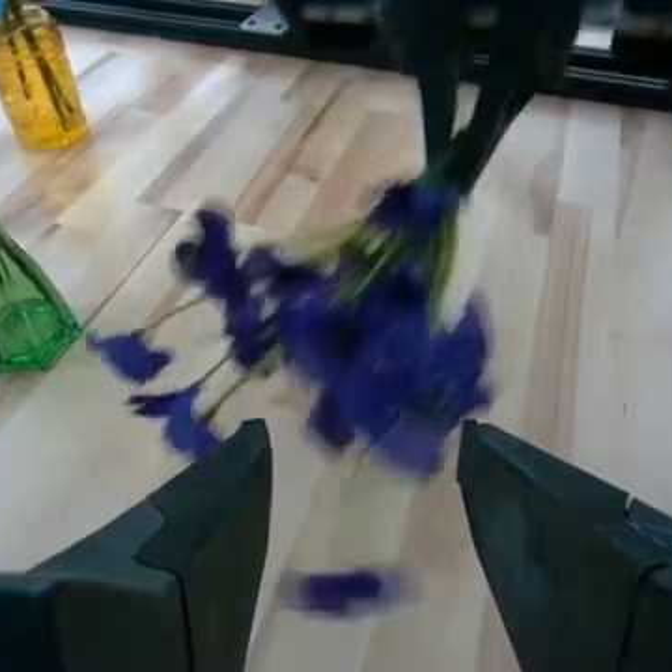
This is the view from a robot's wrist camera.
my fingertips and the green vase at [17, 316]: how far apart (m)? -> Around 0.297 meters.
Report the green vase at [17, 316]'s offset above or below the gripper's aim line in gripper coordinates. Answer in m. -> Down by 0.048 meters.
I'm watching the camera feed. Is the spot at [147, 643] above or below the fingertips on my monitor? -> Below.
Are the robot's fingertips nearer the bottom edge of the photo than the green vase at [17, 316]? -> Yes.
